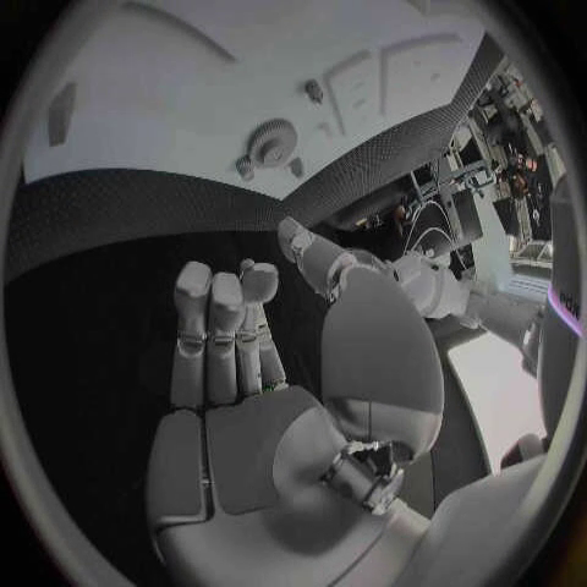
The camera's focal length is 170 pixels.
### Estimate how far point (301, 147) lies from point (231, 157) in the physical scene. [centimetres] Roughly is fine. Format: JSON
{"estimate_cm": 10}

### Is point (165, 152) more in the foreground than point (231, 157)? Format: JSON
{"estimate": true}

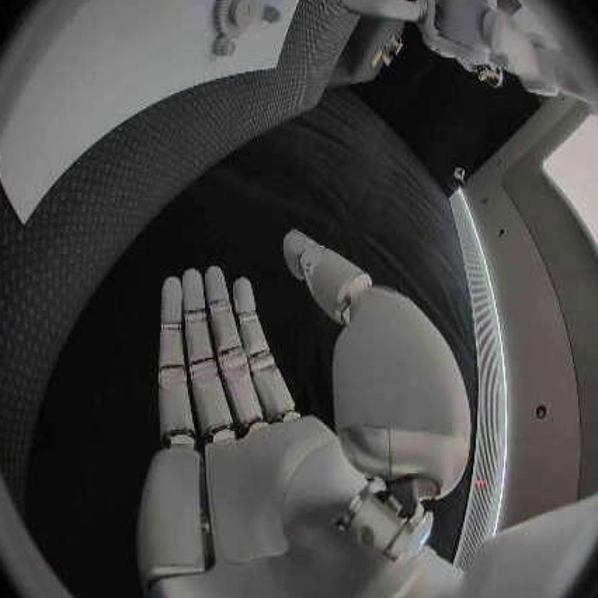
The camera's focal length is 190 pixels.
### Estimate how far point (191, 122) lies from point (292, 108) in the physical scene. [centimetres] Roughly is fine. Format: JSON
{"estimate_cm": 38}

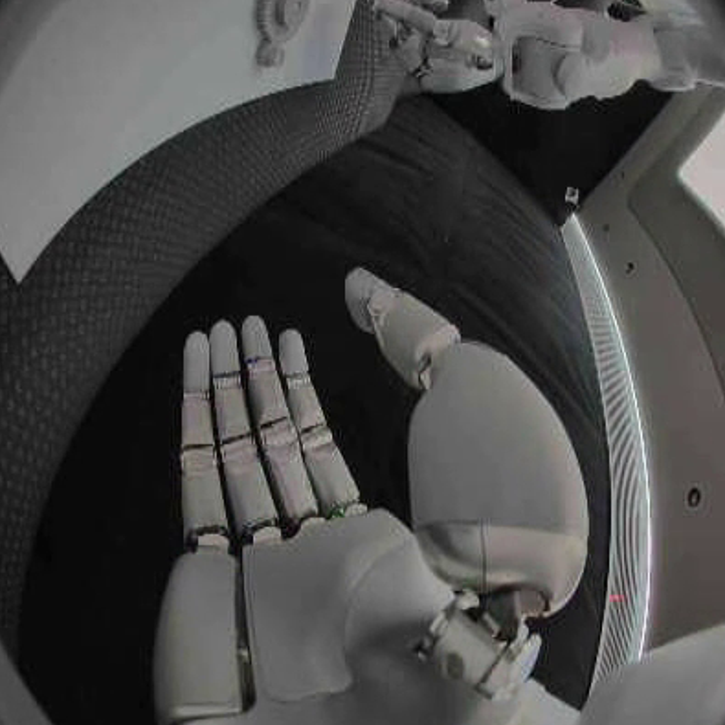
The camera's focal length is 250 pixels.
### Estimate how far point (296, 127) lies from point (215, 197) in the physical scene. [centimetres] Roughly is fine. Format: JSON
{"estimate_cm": 15}

